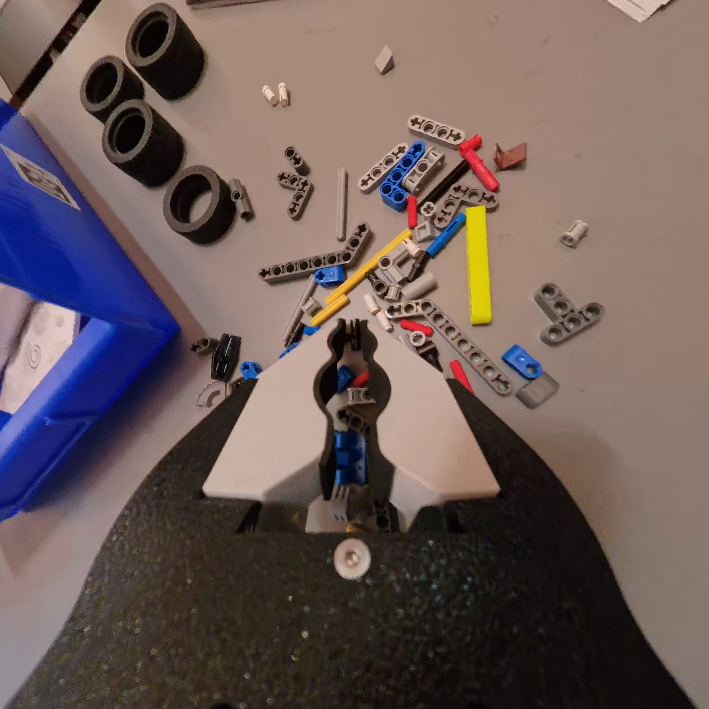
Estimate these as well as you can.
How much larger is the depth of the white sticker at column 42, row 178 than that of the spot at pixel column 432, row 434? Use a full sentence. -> The extra depth of the white sticker at column 42, row 178 over the spot at pixel column 432, row 434 is 4.4 inches.
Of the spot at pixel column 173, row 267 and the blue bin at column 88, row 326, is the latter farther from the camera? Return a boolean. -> false
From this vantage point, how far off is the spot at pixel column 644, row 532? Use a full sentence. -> The spot at pixel column 644, row 532 has a depth from the camera of 4.5 inches.
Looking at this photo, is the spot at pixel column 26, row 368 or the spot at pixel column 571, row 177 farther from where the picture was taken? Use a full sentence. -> Given the spot at pixel column 26, row 368 and the spot at pixel column 571, row 177, the farther one from the lens is the spot at pixel column 26, row 368.
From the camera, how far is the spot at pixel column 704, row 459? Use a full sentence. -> The range from the camera to the spot at pixel column 704, row 459 is 4.4 inches.
